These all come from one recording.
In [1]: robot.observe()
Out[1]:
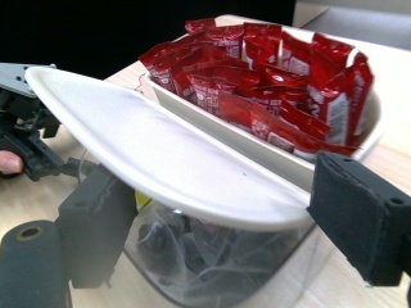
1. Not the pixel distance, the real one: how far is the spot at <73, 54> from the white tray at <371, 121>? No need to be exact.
Going straight from the spot at <73, 54> to the white tray at <371, 121> covers 808mm.
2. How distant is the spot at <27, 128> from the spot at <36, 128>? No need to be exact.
Taking depth into account, the spot at <36, 128> and the spot at <27, 128> are 21mm apart.
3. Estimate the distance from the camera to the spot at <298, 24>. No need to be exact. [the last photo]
The distance from the camera to the spot at <298, 24> is 1766mm.
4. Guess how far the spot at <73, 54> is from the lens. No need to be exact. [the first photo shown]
The range from the camera to the spot at <73, 54> is 765mm.
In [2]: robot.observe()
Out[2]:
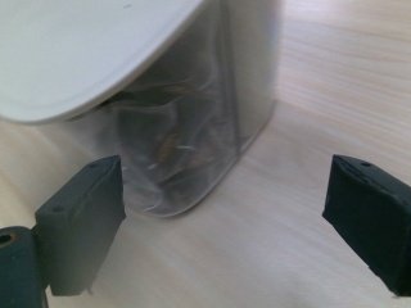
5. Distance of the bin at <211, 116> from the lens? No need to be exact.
Looking through the camera, the bin at <211, 116> is about 144mm away.
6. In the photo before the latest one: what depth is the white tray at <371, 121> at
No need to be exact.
The white tray at <371, 121> is at a depth of 148mm.
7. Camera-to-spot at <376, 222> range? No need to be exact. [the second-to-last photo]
Measured from the camera, the spot at <376, 222> is 69mm away.
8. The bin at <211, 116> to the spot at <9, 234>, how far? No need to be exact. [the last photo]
The real-world distance between the bin at <211, 116> and the spot at <9, 234> is approximately 102mm.
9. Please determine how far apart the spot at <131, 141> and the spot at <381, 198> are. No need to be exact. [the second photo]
Between the spot at <131, 141> and the spot at <381, 198>, the distance is 92mm.
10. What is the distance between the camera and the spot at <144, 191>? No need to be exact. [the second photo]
The spot at <144, 191> lies at roughly 152mm from the camera.
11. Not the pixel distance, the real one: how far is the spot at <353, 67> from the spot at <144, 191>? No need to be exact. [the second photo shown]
Taking depth into account, the spot at <353, 67> and the spot at <144, 191> are 203mm apart.
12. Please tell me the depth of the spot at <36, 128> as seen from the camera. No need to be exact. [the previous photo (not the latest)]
Looking through the camera, the spot at <36, 128> is about 322mm away.
